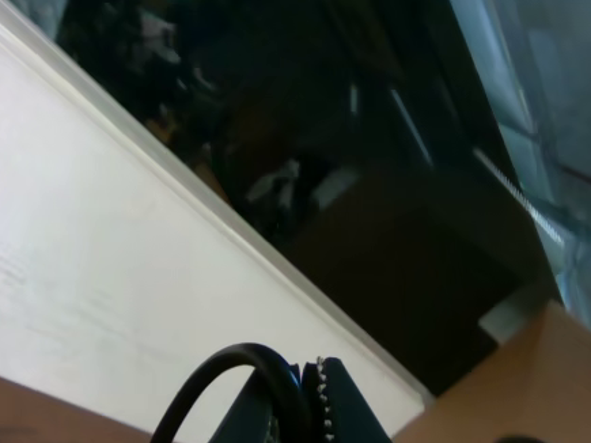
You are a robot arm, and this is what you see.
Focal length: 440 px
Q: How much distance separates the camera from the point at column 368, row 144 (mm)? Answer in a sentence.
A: The estimated depth of the point at column 368, row 144 from the camera is 946 millimeters.
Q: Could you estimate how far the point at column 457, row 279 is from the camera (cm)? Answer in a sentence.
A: The estimated depth of the point at column 457, row 279 from the camera is 111.0 centimeters.
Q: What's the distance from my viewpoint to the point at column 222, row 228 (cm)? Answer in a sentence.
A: Looking through the camera, the point at column 222, row 228 is about 61.8 centimeters away.
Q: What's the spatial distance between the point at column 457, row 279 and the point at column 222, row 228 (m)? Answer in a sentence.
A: The straight-line distance between the point at column 457, row 279 and the point at column 222, row 228 is 0.723 meters.
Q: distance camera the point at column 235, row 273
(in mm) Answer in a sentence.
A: The z-distance from the camera to the point at column 235, row 273 is 667 millimeters.
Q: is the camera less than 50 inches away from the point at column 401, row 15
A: Yes
